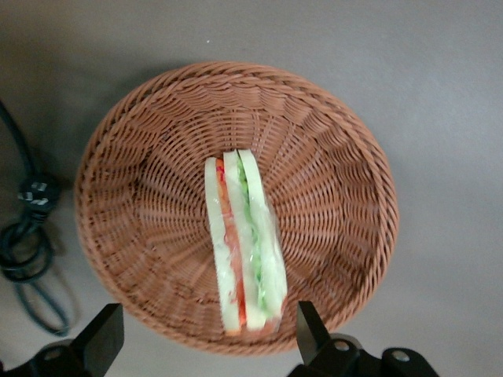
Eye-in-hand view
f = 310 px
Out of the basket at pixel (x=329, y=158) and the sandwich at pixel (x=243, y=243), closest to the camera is the sandwich.
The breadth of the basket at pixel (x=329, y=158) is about 28.9 cm.
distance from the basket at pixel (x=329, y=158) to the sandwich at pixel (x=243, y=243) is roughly 12.1 cm
